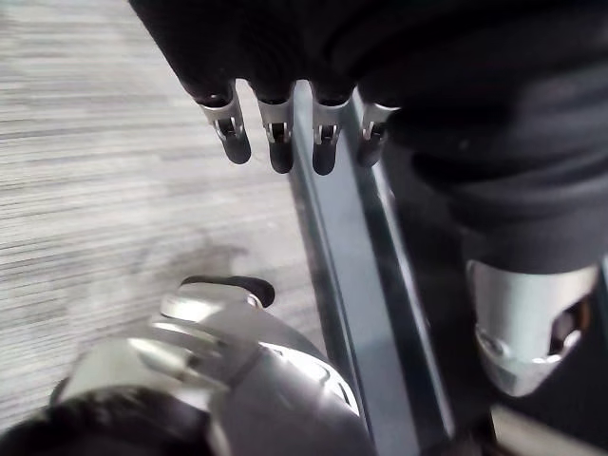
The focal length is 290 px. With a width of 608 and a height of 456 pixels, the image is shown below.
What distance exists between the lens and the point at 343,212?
0.56 m

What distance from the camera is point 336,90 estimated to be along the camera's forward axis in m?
0.10

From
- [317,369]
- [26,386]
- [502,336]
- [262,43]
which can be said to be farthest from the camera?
[26,386]

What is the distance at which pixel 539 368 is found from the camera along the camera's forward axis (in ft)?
0.39

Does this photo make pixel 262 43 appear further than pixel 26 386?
No

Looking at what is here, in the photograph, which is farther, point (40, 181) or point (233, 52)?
point (40, 181)

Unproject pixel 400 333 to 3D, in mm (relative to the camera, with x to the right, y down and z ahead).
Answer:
(174, 196, 582)

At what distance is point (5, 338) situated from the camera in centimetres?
44.9

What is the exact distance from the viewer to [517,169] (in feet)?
0.21

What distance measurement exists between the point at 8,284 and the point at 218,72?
1.989 ft

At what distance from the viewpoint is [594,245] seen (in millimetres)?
78

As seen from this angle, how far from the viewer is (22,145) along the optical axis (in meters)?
0.47

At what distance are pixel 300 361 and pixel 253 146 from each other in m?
0.50

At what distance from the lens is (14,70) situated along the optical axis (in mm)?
474

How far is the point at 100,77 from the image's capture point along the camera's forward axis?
51.8 centimetres

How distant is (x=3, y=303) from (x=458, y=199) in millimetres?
660

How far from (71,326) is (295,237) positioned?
1.381 ft

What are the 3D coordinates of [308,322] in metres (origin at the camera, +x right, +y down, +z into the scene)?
(-0.011, 0.185, 0.623)

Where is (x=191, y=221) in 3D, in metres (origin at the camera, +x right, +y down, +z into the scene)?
(-0.234, -0.028, 0.555)

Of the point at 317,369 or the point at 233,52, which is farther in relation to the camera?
the point at 317,369

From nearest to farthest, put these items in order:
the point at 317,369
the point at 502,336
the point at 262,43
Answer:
1. the point at 262,43
2. the point at 502,336
3. the point at 317,369

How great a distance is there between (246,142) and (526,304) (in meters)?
0.14

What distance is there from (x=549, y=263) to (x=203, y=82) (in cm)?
11.5
